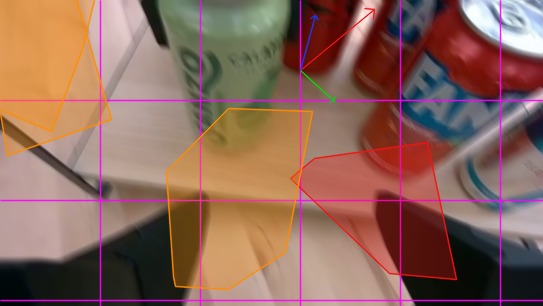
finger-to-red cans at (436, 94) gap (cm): 10.3
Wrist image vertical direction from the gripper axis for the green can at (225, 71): up
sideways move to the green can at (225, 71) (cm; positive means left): 3.3
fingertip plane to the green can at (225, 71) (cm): 4.8
